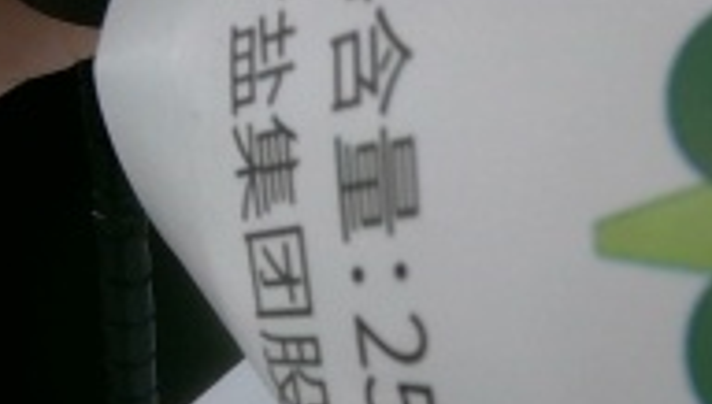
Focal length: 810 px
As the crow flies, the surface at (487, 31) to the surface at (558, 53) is 0.005 meters.
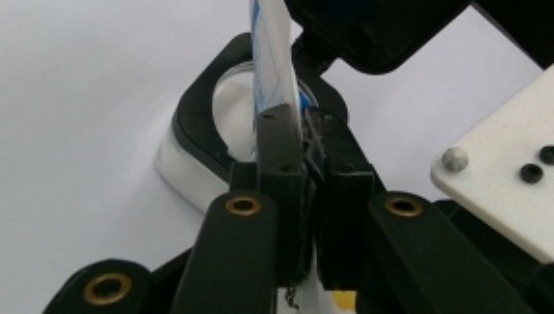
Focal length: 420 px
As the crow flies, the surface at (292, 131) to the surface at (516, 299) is 0.054 meters.
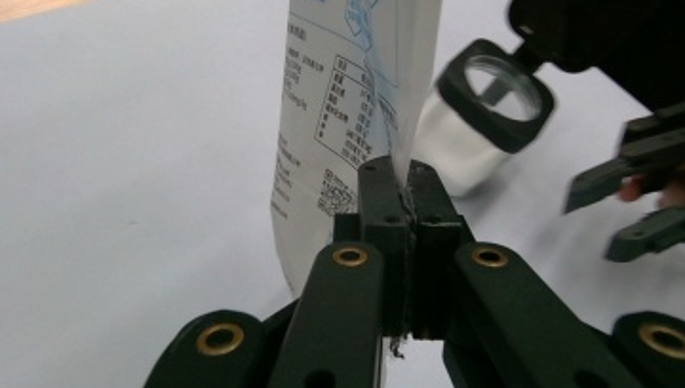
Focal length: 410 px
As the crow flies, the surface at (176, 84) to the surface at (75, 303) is 0.151 meters.
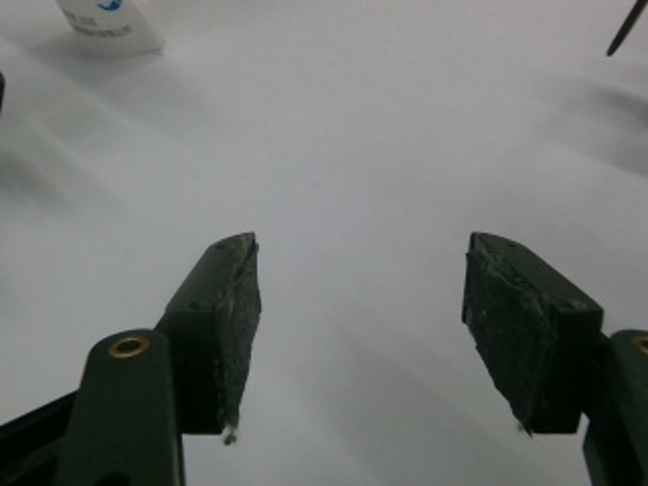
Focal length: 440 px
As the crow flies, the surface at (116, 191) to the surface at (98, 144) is 0.044 meters.
